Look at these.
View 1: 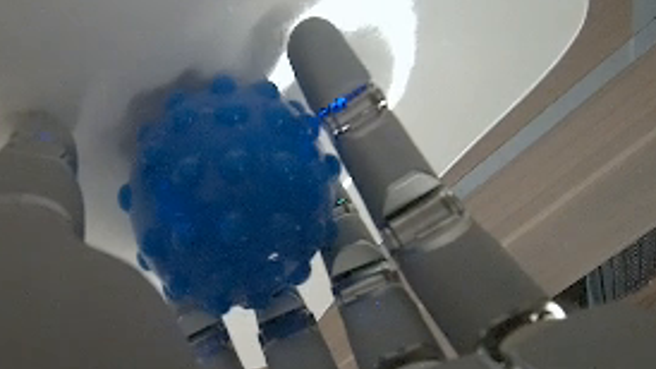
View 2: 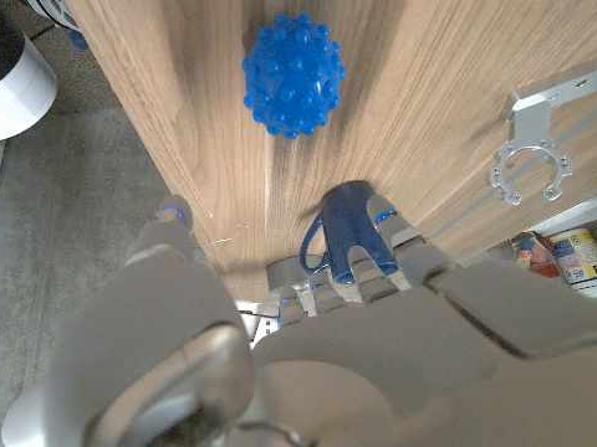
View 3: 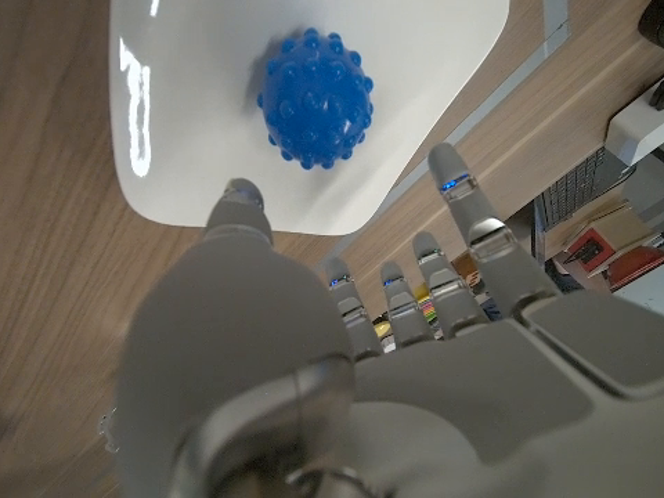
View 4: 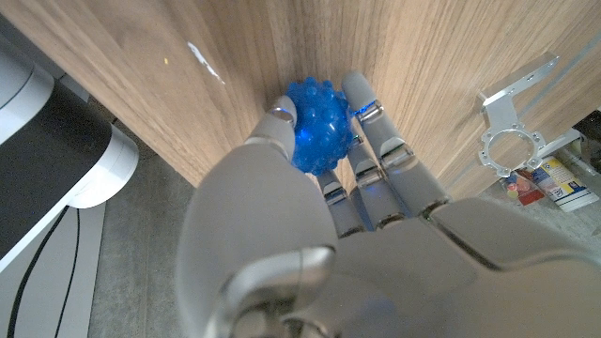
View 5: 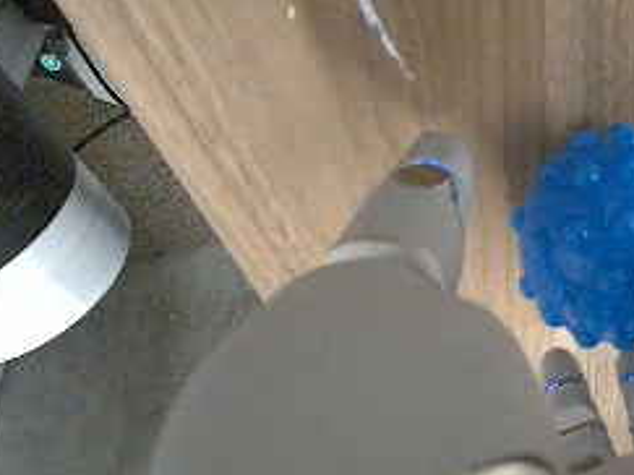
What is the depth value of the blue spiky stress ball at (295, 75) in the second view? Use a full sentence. The distance from the camera to the blue spiky stress ball at (295, 75) in the second view comes out to 5.9 inches.
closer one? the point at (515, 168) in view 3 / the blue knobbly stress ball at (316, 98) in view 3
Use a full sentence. Between the point at (515, 168) in view 3 and the blue knobbly stress ball at (316, 98) in view 3, the one closer to the camera is the blue knobbly stress ball at (316, 98) in view 3.
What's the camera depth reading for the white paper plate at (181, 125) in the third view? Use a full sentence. The white paper plate at (181, 125) in the third view is at a depth of 7.0 inches.
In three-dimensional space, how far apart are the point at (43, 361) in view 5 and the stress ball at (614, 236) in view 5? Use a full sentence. The distance separating the point at (43, 361) in view 5 and the stress ball at (614, 236) in view 5 is roughly 57.3 inches.
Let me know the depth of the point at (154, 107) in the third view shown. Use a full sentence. The point at (154, 107) in the third view shown has a depth from the camera of 6.6 inches.
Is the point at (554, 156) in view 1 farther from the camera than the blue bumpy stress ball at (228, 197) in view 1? Yes.
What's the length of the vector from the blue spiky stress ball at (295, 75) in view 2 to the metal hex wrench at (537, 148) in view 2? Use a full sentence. The Euclidean distance from the blue spiky stress ball at (295, 75) in view 2 to the metal hex wrench at (537, 148) in view 2 measures 9.9 inches.
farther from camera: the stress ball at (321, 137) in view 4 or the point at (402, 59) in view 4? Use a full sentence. As for the stress ball at (321, 137) in view 4 and the point at (402, 59) in view 4, the farther away is the point at (402, 59) in view 4.
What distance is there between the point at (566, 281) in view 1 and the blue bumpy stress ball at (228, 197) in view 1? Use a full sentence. The real-world distance between the point at (566, 281) in view 1 and the blue bumpy stress ball at (228, 197) in view 1 is approximately 18.1 inches.
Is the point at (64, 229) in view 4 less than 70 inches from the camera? Yes.
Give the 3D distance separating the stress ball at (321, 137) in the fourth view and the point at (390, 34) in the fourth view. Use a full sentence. The estimated distance from the point at (390, 34) in the fourth view to the stress ball at (321, 137) in the fourth view is 3.5 inches.
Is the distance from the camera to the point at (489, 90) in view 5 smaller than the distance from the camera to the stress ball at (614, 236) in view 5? No.
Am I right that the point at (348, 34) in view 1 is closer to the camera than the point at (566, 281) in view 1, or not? Yes.
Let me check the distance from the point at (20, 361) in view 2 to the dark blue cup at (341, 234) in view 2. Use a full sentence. The dark blue cup at (341, 234) in view 2 lies at a distance from the point at (20, 361) in view 2 of about 44.1 inches.
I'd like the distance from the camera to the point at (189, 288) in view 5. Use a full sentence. Along the camera's viewing axis, the point at (189, 288) in view 5 is 57.2 inches out.
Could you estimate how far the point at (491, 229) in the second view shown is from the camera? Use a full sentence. The point at (491, 229) in the second view shown lies at roughly 25.9 inches from the camera.
